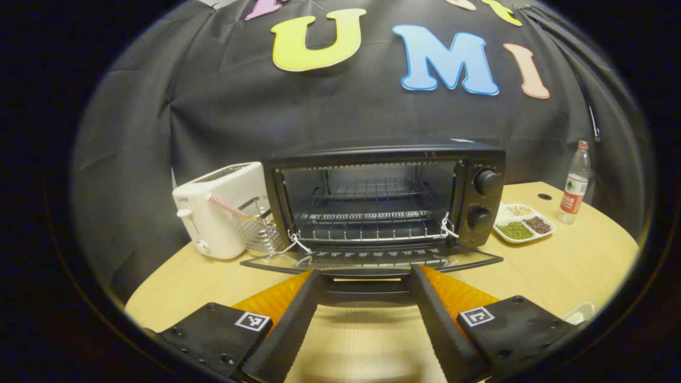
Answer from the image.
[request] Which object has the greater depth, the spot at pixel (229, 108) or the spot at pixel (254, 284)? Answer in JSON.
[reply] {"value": "spot at pixel (229, 108)"}
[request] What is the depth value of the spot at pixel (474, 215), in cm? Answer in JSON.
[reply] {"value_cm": 24}
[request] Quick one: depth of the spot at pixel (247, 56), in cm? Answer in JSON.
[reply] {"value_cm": 48}
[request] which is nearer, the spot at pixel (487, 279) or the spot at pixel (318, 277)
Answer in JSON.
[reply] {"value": "spot at pixel (318, 277)"}
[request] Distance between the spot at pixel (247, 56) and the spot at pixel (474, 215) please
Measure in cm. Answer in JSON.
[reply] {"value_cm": 83}
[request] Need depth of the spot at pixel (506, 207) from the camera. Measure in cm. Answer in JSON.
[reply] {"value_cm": 35}
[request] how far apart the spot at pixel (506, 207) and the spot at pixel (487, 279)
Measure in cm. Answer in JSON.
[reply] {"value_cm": 26}
